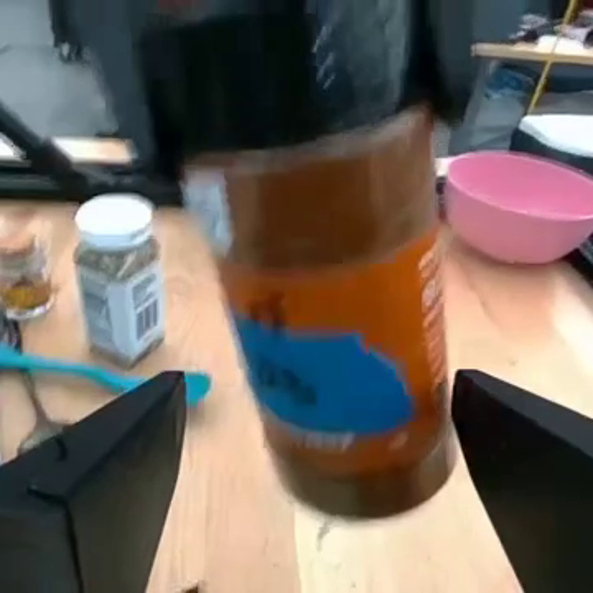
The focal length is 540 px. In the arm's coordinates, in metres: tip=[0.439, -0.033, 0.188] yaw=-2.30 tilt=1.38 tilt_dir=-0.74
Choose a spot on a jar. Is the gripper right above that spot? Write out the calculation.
Jar: at (338, 330)
Where the gripper would land: (317, 389)
Offset right in the image: about 0.000 m
Offset up in the image: about -0.016 m (measured parallel to the ground, though from here the point appears above the landing spot)
Image right, in the arm's axes = (cos(yaw), sin(yaw)) = (cos(-2.30), sin(-2.30)) = (-0.666, -0.746)
Image up, in the arm's axes = (-sin(yaw), cos(yaw)) = (0.746, -0.666)
Move = offset right * image right + offset up * image up = 0.000 * (-0.666, -0.746) + (-0.016) * (0.746, -0.666) = (-0.012, 0.011) m
New position = tip + move = (0.439, -0.033) + (-0.012, 0.011) = (0.427, -0.022) m
Length of the move = sqrt((-0.012)^2 + 0.011^2) = 0.016 m
Lined up (within 0.02 m)? 0.016 < 0.02, so yes
